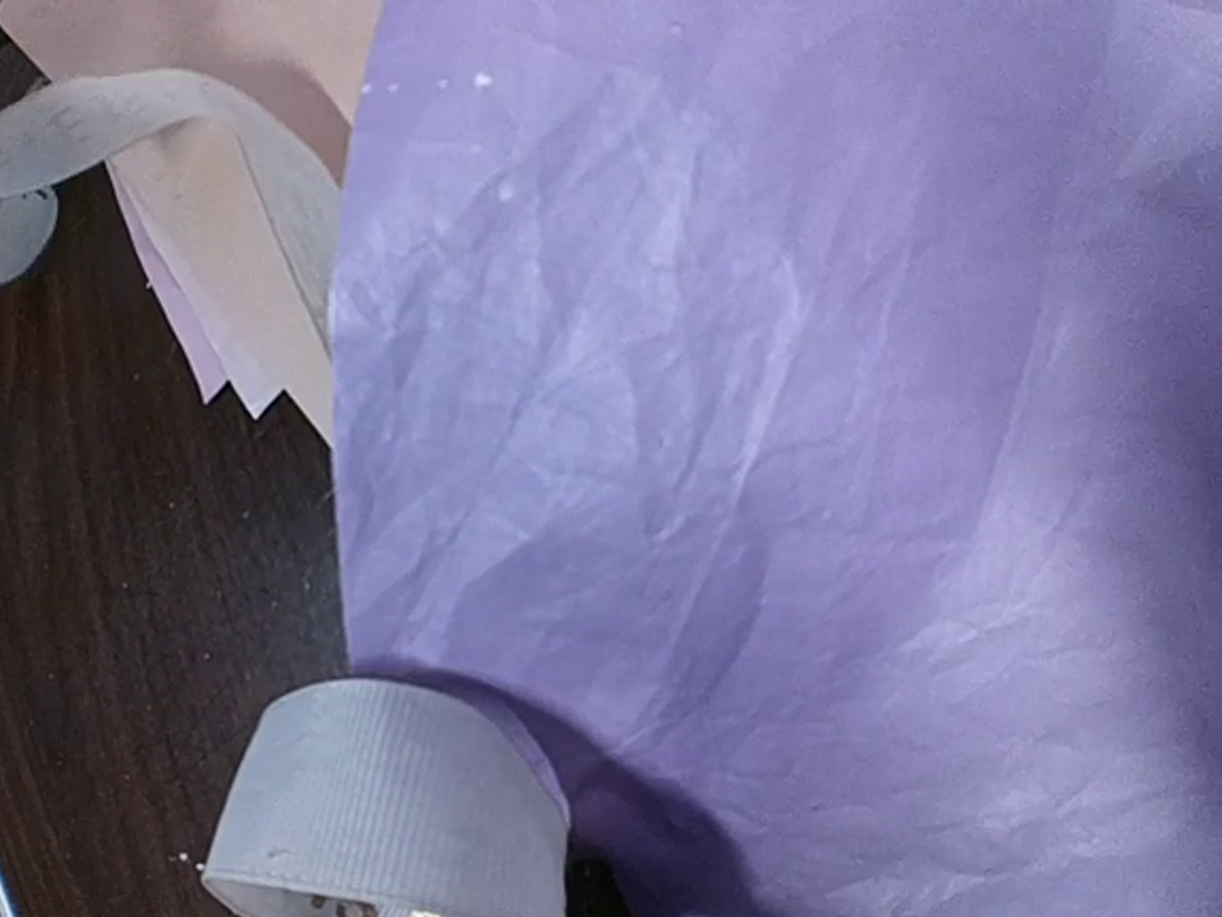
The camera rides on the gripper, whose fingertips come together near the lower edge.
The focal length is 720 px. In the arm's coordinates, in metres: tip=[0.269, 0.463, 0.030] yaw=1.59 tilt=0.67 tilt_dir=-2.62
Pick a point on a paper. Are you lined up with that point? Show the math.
Paper: at (832, 773)
Going straight down, the gripper lands at: (597, 859)
Gap right in the image ≈ 0.036 m
Gap up in the image ≈ 0.019 m
Image right, in the arm's axes = (cos(yaw), sin(yaw)) = (cos(1.59), sin(1.59)) = (-0.019, 1.000)
Image up, in the arm's axes = (-sin(yaw), cos(yaw)) = (-1.000, -0.019)
Move = gap right × image right + gap up × image up = 0.036 × (-0.019, 1.000) + 0.019 × (-1.000, -0.019) = (-0.020, 0.036) m
Goal = tip + move = (0.269, 0.463) + (-0.020, 0.036) = (0.249, 0.499) m
Length of the move = √((-0.020)² + 0.036²) = 0.041 m
Lined up (within 0.02 m)? 0.041 ≥ 0.02, so no
